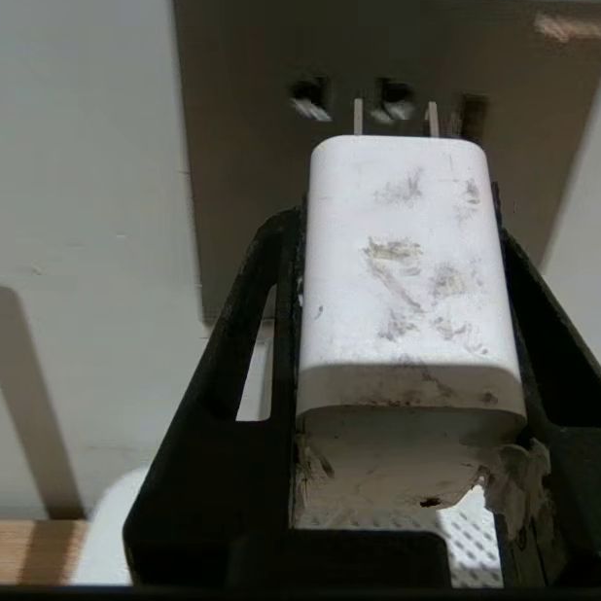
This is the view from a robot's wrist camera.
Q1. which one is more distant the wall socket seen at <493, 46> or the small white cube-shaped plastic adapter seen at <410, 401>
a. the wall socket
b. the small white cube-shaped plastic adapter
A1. a.

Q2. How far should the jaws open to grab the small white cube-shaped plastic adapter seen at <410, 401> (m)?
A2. 0.030 m.

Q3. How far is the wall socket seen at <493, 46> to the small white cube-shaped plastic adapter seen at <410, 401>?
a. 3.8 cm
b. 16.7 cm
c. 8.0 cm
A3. c.

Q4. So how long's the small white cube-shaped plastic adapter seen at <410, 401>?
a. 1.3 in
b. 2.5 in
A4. b.

